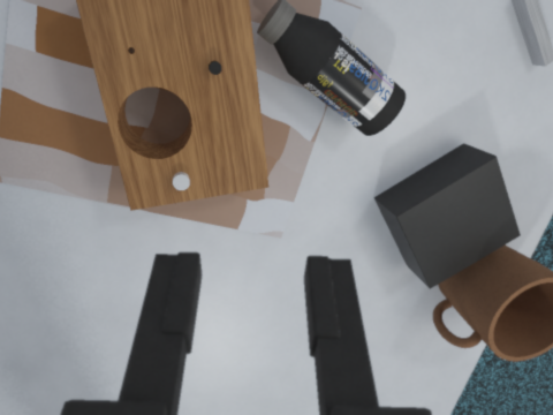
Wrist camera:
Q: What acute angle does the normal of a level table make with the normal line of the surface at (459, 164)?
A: 90°
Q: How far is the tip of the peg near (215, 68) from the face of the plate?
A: 7mm
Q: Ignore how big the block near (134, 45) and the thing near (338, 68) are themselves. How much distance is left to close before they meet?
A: 7mm
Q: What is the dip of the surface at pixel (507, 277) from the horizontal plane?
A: 88°
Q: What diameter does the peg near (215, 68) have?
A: 9mm
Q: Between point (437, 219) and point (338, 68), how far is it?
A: 169mm
